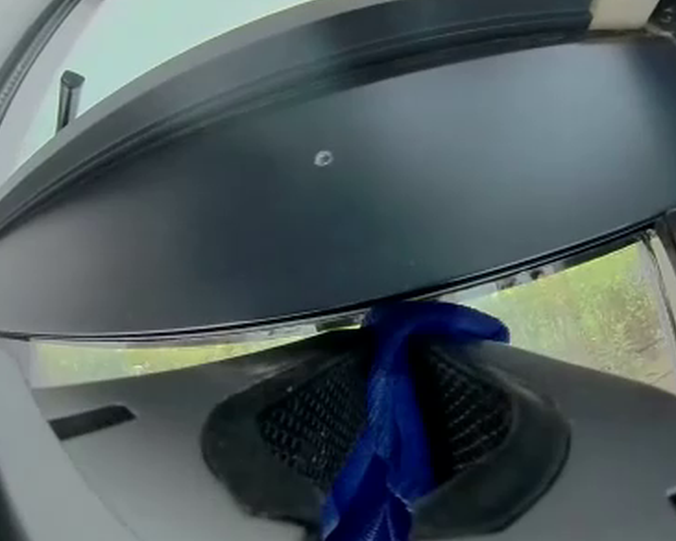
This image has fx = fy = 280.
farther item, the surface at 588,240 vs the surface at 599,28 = The surface at 588,240.
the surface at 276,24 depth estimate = 7.0 cm.
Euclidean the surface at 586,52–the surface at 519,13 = 3.1 cm.
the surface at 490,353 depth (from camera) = 8.2 cm.
